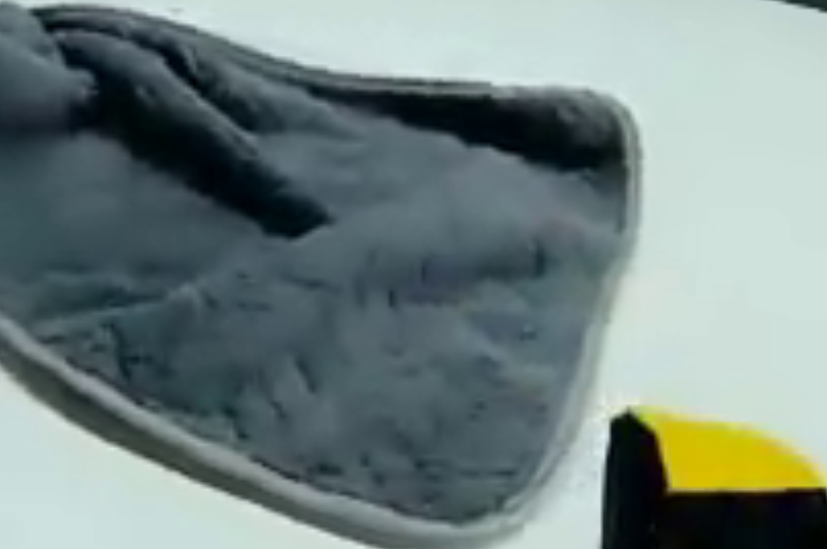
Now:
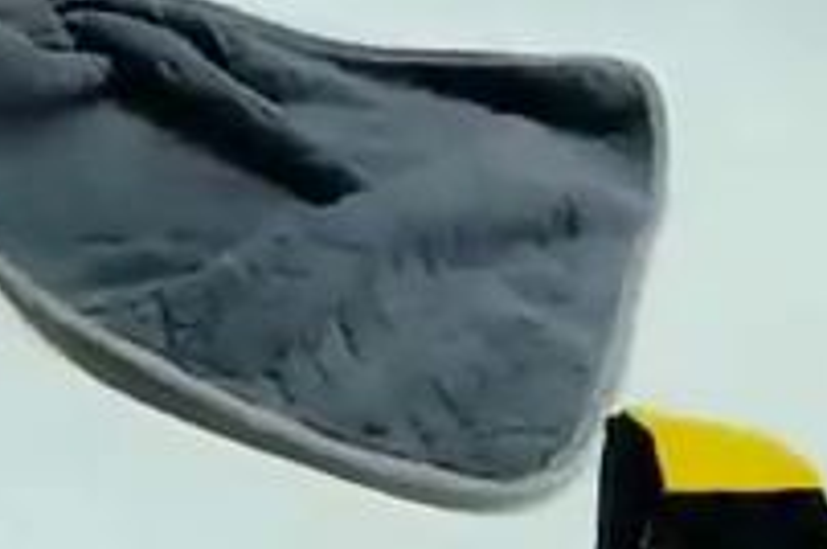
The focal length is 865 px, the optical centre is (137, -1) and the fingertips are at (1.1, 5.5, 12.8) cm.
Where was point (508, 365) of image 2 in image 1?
[467, 405]
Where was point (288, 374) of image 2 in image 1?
[243, 411]
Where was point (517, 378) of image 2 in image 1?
[475, 419]
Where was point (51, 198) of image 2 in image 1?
[19, 224]
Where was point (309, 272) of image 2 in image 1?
[270, 306]
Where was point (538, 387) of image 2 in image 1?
[496, 427]
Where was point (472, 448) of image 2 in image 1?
[425, 490]
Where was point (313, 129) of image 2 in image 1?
[284, 158]
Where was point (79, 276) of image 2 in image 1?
[40, 305]
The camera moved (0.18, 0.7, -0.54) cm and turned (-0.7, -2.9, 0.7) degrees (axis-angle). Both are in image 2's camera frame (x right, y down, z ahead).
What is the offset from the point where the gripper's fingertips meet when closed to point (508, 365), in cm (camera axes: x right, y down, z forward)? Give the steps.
Match in image 1: (467, 405)
Lens distortion: too large to triangulate
Depth ≈ 24.4 cm
Right of the camera ≈ 12.0 cm
Down from the camera ≈ 11.9 cm
From the fingertips = (right, down, depth) - fingertips = (12.0, 11.9, 24.4) - (1.1, 5.5, 12.8) = (10.9, 6.4, 11.6) cm
Between the fingers? no
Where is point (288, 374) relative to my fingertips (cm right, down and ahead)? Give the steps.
Match in image 1: (243, 411)
Lens distortion: too large to triangulate
Depth ≈ 24.6 cm
Right of the camera ≈ 4.7 cm
Down from the camera ≈ 11.6 cm
From the fingertips = (right, down, depth) - fingertips = (4.7, 11.6, 24.6) - (1.1, 5.5, 12.8) = (3.6, 6.1, 11.8) cm
Between the fingers? no
